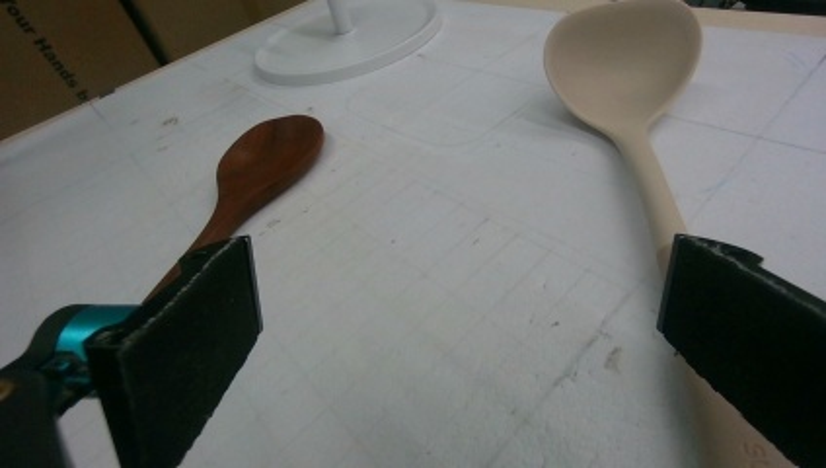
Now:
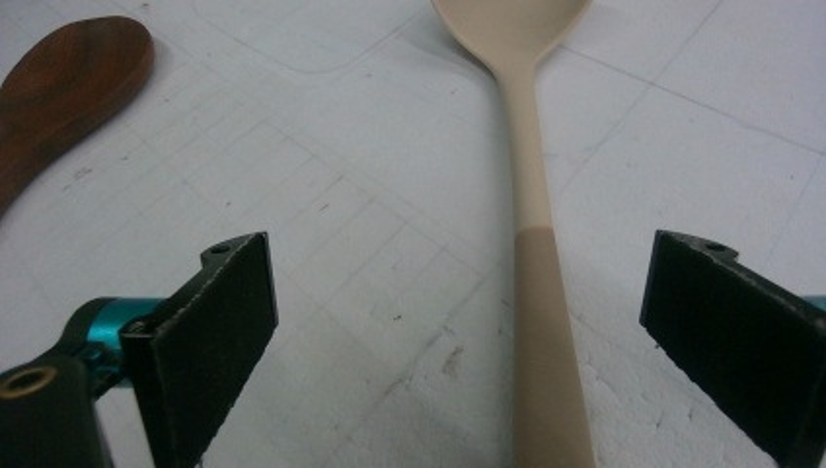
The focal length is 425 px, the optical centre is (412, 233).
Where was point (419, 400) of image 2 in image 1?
[587, 391]
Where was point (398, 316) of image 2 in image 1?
[555, 323]
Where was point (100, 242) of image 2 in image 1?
[292, 271]
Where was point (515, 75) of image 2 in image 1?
[630, 135]
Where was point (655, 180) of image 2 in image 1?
[782, 211]
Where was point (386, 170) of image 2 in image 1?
[525, 213]
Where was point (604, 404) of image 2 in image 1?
hidden
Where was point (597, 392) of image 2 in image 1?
hidden
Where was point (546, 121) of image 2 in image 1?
[663, 171]
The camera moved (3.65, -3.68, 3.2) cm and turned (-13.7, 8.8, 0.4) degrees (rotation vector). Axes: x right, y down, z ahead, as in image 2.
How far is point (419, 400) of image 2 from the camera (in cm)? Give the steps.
Match in image 1: (587, 391)
Lens distortion: small
With the camera's turn undone = (587, 391) rotated by (13.7, -8.8, -0.4) degrees = (508, 277)
Parallax in y = 277 − 400 = -123 px
Pixels from centre = 277 − 233 = 44 px
Depth = (focal length × move down − pixels from centre × move ahead) / parallax = (425 × (-3.68) − 44 × 3.2) / (-123) = (-1564 − 140.8) / (-123) = -1704.8 / (-123) = 13.9 cm
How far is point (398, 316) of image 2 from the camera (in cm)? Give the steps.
Match in image 1: (555, 323)
Lens distortion: small
With the camera's turn undone = (555, 323) rotated by (13.7, -8.8, -0.4) degrees = (483, 218)
Parallax in y = 218 − 316 = -98 px
Pixels from centre = 218 − 233 = -15 px
Depth = (focal length × move down − pixels from centre × move ahead) / parallax = (425 × (-3.68) − (-15) × 3.2) / (-98) = (-1564 − (-48)) / (-98) = -1516 / (-98) = 15.5 cm
